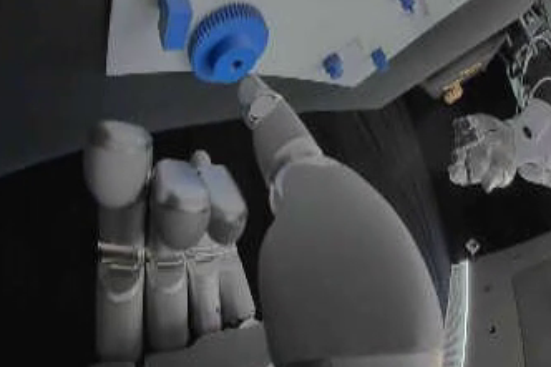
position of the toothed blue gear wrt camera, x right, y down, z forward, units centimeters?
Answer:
(-1.8, -8.1, 13.4)
